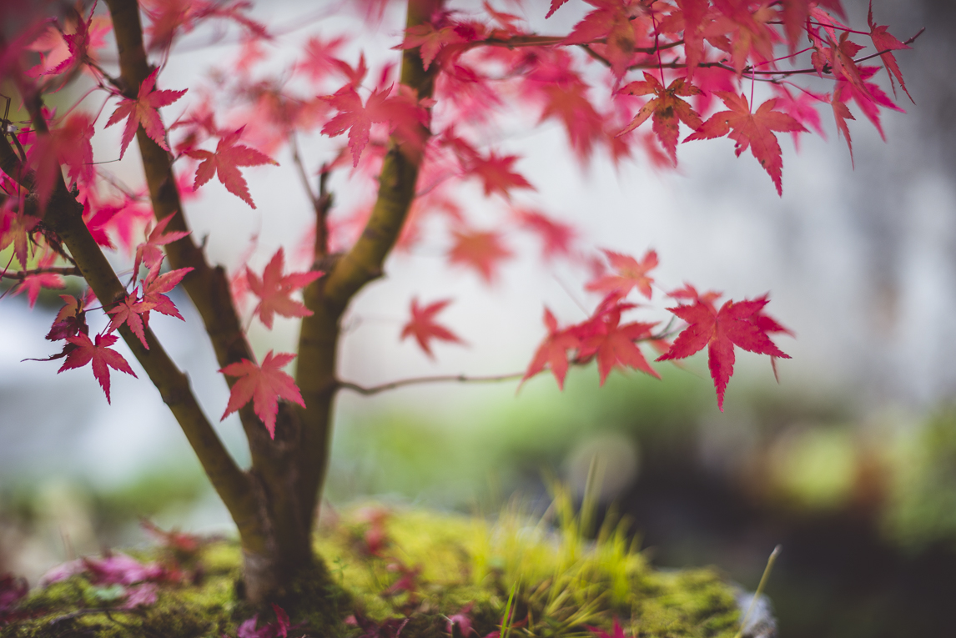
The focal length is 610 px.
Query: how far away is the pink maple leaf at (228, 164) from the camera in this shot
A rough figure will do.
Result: Approximately 16 cm.
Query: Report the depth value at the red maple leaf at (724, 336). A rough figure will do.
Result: Approximately 17 cm.
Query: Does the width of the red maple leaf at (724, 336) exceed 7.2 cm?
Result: No.
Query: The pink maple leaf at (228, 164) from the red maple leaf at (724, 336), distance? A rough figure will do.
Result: Approximately 14 cm.
